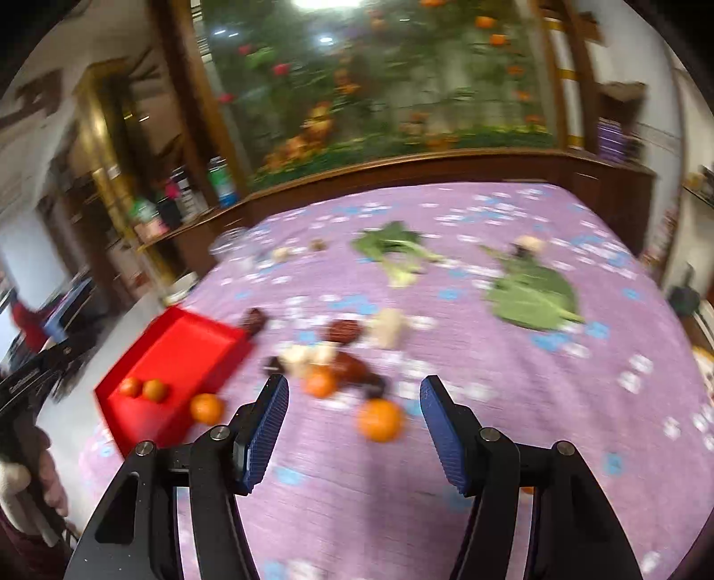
(1) closest to cam between the tray at pixel (196, 330) and the point at (367, 345)?
Solution: the point at (367, 345)
(2) Camera distance of the point at (578, 359)?
Solution: 19.9 centimetres
(3) Answer this for the image: the point at (536, 426) closer to the camera than the point at (516, 175)? Yes or no?
Solution: yes
(4) Estimate depth: the point at (269, 174).
Solution: 138.1 centimetres
(5) For this image, determine the depth of the point at (392, 464).
Solution: 18.9 centimetres
(6) For this image, determine the depth of the point at (392, 225).
Solution: 45.6 centimetres
